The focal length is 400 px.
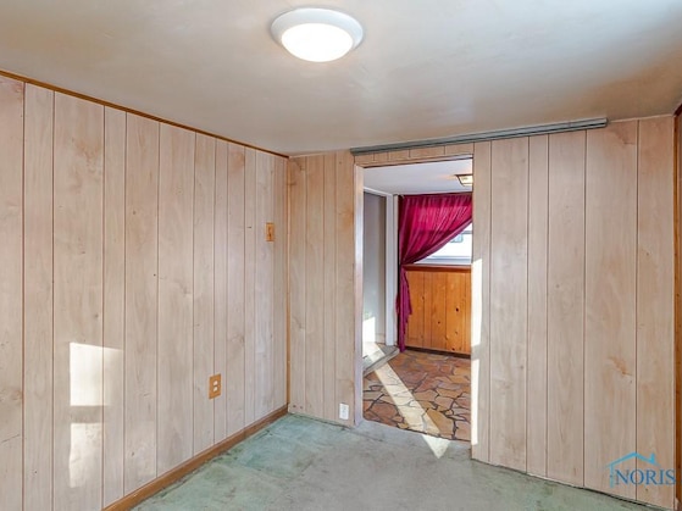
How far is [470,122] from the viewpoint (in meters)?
2.35

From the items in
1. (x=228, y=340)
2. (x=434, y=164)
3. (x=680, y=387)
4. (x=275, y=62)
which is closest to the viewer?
(x=275, y=62)

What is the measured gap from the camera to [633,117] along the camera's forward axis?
221cm

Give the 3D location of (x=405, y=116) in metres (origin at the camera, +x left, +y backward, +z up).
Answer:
(-0.36, -2.24, 0.78)

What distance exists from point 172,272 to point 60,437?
0.97 meters

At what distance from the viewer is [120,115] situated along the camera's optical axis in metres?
2.15

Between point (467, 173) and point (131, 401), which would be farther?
point (467, 173)

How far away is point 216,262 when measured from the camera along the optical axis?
273 cm

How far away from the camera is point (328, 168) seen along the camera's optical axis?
127 inches

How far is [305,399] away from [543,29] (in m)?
2.98

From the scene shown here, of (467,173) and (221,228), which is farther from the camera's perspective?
(467,173)

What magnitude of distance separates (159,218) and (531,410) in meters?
2.56

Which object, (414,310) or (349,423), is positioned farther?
(414,310)

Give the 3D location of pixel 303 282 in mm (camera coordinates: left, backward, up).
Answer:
(314, -3347, -223)

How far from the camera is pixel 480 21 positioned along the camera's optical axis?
1259mm

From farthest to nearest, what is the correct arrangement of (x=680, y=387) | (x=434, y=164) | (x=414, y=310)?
(x=414, y=310) > (x=434, y=164) > (x=680, y=387)

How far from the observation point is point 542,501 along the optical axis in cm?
225

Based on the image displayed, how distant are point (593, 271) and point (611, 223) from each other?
0.29 metres

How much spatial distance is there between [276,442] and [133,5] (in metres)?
2.71

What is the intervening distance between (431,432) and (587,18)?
2814 mm

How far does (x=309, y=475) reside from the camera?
2.51 metres

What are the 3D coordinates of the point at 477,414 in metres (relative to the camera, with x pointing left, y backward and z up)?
(-0.92, -2.68, -1.07)

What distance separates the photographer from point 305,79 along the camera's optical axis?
1731 millimetres
